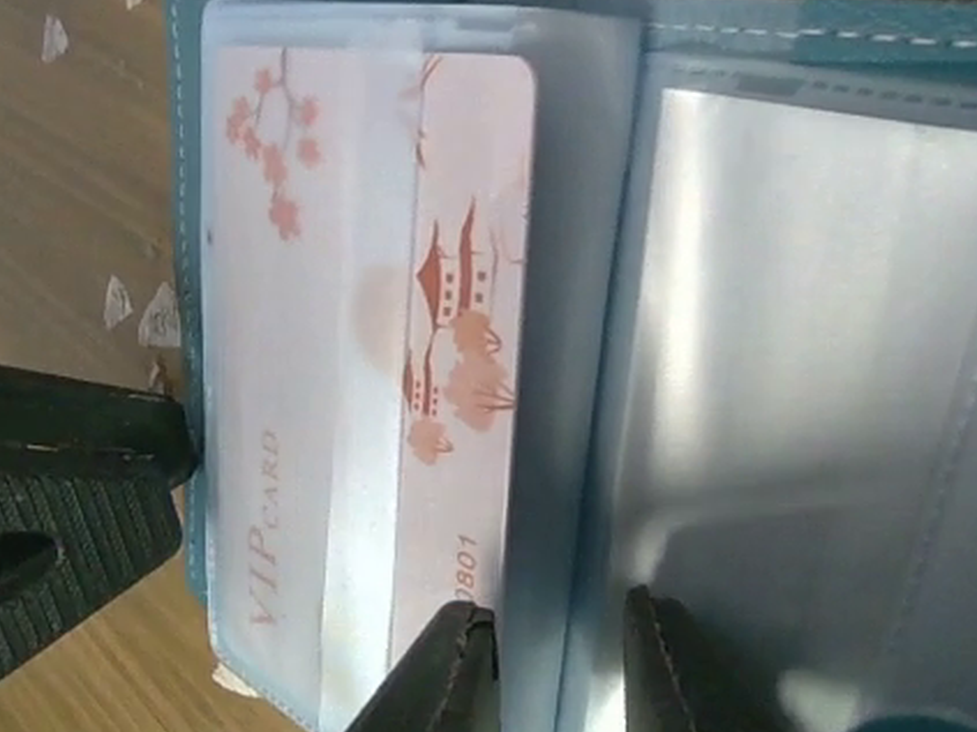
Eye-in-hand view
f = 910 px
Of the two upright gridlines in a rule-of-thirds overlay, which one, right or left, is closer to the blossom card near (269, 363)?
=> Left.
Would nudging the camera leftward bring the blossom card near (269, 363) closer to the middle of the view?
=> Yes.
